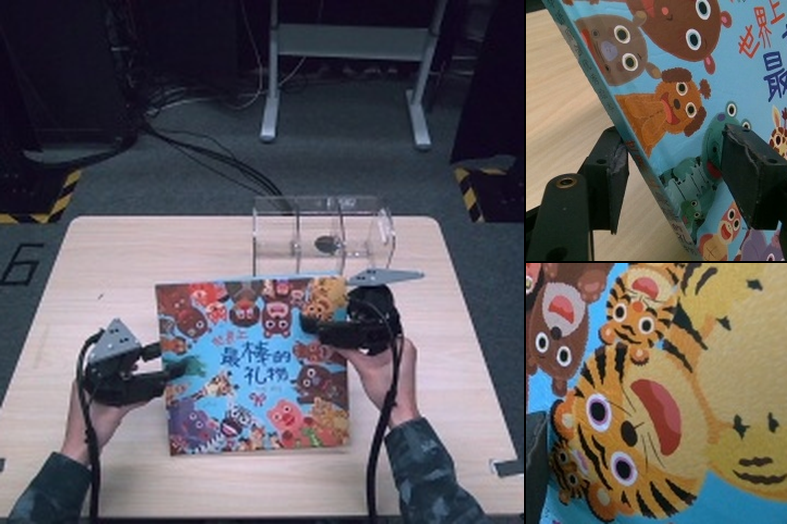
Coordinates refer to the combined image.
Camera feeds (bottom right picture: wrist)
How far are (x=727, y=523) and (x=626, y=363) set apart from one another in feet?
0.13

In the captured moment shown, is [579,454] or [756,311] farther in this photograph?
[579,454]

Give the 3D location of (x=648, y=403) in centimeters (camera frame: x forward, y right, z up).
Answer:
(7.8, -0.2, -0.2)

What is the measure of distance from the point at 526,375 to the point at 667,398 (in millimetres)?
44

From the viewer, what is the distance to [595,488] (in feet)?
0.29

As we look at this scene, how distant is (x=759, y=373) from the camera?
0.218ft

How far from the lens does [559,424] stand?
3.63 inches

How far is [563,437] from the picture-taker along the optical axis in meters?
0.09

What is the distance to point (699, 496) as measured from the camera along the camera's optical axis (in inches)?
3.01

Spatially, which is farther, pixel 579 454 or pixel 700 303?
pixel 579 454

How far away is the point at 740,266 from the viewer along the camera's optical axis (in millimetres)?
65

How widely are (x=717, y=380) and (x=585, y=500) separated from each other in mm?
48

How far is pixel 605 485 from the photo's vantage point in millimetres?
88

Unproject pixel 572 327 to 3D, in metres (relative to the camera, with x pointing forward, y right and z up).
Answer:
(0.086, -0.020, 0.016)

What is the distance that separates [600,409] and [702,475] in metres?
0.03

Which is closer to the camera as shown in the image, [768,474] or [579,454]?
[768,474]

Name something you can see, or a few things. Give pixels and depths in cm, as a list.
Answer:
- book [658, 385]: 7.7 cm

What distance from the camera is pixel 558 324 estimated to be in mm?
88
